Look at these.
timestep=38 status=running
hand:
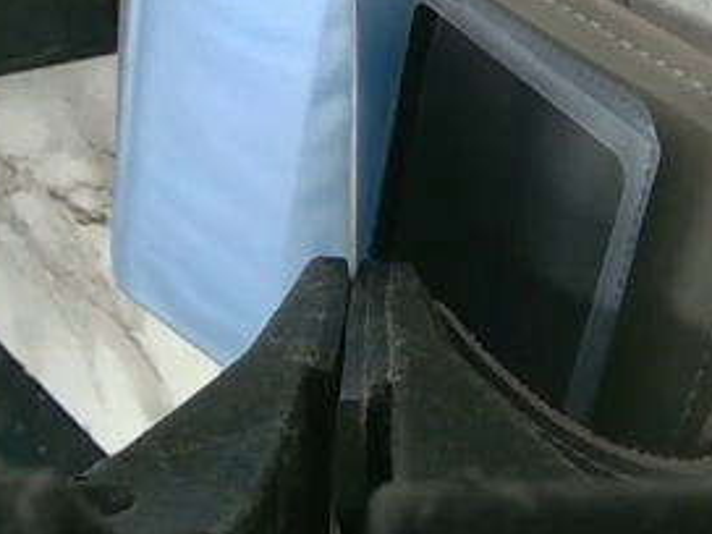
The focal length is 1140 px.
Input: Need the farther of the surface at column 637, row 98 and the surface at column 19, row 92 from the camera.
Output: the surface at column 19, row 92
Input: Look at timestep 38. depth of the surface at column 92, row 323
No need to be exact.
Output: approx. 31 cm
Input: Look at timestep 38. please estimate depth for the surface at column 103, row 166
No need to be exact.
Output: approx. 28 cm
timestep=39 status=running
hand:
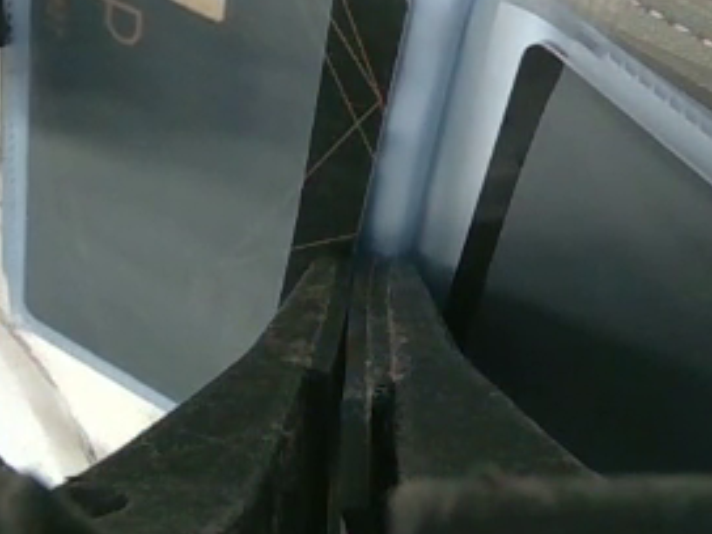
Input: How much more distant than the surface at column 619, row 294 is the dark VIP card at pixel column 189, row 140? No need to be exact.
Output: approx. 3 cm
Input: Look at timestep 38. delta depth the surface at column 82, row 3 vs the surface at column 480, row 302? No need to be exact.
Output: approx. 7 cm
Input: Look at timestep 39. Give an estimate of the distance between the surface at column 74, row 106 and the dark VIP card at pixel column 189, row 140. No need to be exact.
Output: approx. 2 cm
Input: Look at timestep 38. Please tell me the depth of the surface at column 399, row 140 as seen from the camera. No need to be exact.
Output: approx. 18 cm
